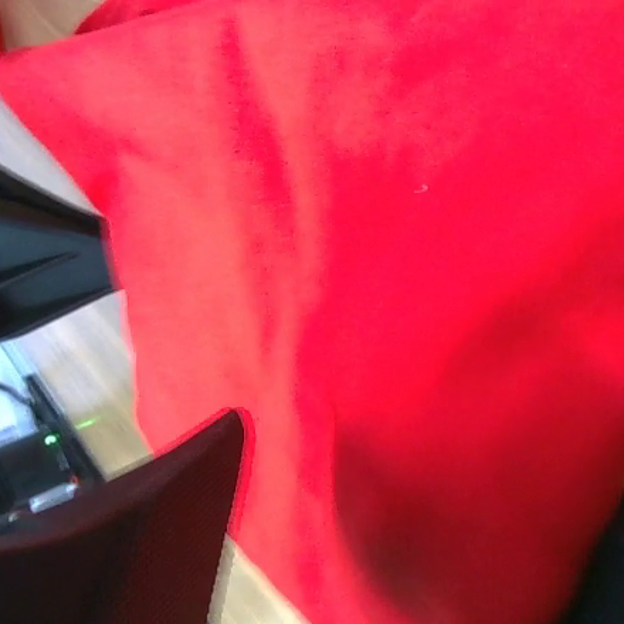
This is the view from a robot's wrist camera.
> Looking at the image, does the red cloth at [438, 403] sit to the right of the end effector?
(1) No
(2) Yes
(2)
